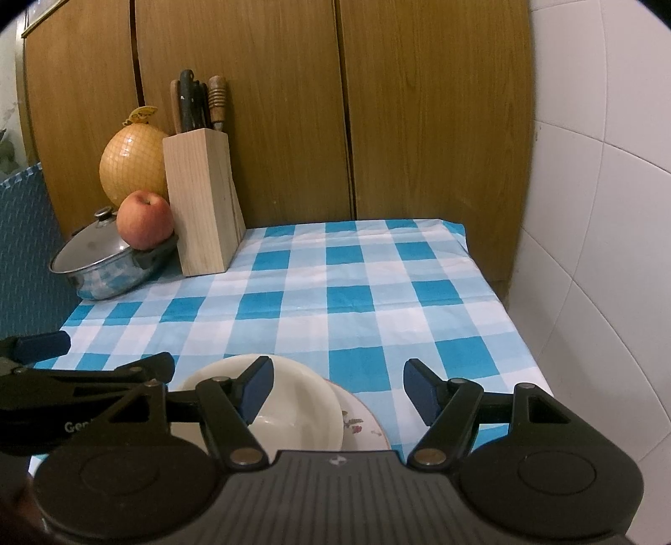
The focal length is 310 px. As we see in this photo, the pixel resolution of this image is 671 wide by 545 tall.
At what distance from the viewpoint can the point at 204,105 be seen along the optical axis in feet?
1.35

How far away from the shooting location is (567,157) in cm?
40.0

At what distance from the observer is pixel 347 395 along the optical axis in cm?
23.0

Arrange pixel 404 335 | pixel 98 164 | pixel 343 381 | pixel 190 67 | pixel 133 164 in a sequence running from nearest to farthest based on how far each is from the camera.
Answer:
pixel 343 381, pixel 404 335, pixel 133 164, pixel 190 67, pixel 98 164

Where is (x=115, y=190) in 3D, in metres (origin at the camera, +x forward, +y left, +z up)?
(0.378, 0.343, 0.158)

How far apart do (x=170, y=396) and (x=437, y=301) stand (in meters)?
0.34

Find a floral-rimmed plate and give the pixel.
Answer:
(361, 424)

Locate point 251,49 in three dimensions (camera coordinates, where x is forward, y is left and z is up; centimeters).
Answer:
(39.6, 14.3, 40.8)

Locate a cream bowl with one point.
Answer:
(294, 403)

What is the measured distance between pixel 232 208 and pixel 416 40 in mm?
435

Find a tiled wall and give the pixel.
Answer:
(600, 189)

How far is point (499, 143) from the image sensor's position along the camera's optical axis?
19.27 inches

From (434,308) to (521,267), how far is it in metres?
0.40

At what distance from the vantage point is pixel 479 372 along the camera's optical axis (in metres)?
0.28

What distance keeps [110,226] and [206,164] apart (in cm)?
21.0

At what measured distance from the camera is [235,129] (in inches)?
18.75

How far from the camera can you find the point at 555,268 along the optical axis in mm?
490

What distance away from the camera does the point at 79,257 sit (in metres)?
0.40

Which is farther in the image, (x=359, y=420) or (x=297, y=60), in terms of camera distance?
(x=297, y=60)

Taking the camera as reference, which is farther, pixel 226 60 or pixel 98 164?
pixel 98 164
